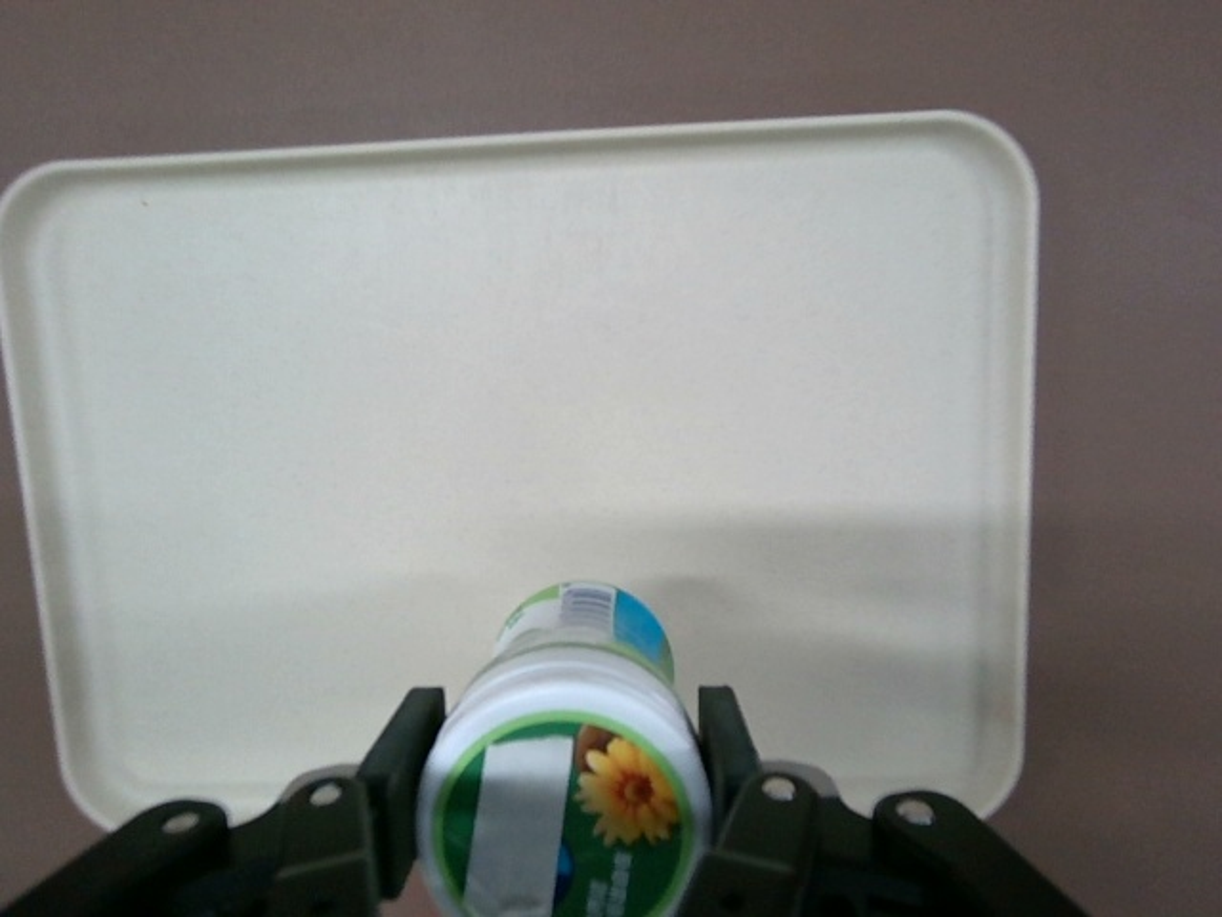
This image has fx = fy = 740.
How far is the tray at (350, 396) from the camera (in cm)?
28.7
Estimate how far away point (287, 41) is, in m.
0.273
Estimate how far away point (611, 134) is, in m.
0.264
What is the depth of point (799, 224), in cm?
27.1
